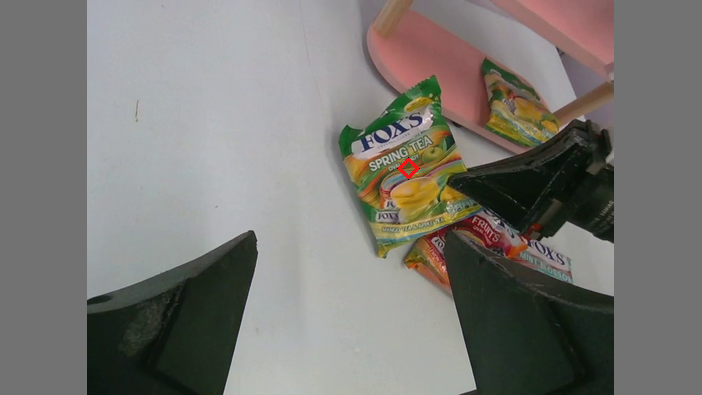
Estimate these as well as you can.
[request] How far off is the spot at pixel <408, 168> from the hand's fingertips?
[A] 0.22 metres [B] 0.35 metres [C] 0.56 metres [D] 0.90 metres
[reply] A
